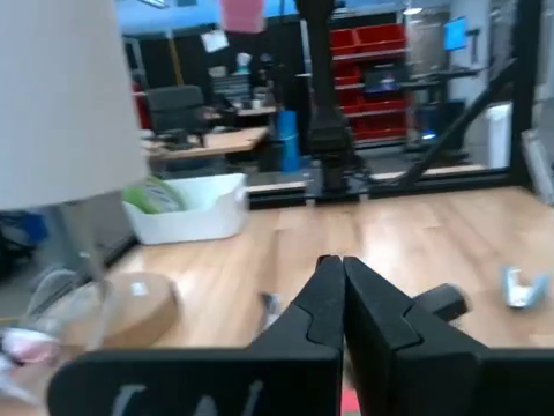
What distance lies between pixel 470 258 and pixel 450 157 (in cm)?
33.0

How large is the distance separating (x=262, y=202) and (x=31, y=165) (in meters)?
0.496

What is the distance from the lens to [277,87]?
15.942 ft

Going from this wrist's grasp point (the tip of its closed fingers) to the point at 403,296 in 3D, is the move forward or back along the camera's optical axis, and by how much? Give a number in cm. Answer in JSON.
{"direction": "back", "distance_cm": 3.1}

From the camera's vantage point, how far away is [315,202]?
76.2cm

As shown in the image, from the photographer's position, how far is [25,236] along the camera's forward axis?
309.7cm

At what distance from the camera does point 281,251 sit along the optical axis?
0.577 metres

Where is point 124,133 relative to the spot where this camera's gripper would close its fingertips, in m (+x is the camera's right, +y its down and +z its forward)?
(-0.163, -0.090, 0.258)

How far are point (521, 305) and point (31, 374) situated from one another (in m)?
0.472

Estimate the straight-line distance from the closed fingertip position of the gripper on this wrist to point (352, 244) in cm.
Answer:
46.6

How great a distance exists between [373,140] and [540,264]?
443.1 centimetres

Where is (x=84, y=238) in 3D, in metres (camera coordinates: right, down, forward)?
(-0.186, 0.030, 0.378)

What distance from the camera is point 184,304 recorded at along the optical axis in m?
0.471

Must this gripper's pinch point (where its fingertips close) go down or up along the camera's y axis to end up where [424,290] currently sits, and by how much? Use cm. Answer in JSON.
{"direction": "down", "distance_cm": 7.6}

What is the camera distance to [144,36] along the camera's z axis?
17.060ft

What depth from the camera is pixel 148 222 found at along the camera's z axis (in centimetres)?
66.0

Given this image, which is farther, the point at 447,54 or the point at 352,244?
the point at 447,54

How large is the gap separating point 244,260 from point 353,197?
293mm

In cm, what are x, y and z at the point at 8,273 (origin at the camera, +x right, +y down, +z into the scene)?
(-195.7, 47.9, 289.0)

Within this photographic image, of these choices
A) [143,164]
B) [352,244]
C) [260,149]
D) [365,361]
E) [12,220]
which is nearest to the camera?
[365,361]

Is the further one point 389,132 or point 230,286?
point 389,132

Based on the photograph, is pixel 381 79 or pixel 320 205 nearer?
pixel 320 205

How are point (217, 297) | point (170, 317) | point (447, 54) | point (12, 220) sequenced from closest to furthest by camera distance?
point (170, 317) → point (217, 297) → point (12, 220) → point (447, 54)

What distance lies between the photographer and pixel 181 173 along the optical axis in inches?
89.05

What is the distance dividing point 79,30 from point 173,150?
1901 millimetres

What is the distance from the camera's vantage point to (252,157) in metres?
2.359

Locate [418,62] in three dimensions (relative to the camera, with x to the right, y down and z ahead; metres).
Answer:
(1.809, -1.855, 4.638)
